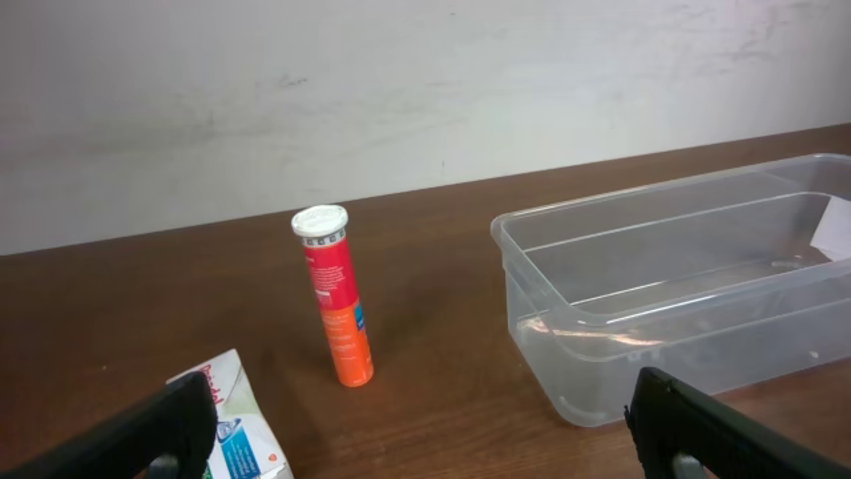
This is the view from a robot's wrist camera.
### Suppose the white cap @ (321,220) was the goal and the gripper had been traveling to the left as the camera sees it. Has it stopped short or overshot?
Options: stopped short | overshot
stopped short

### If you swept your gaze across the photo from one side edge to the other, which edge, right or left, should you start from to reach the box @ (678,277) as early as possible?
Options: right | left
right

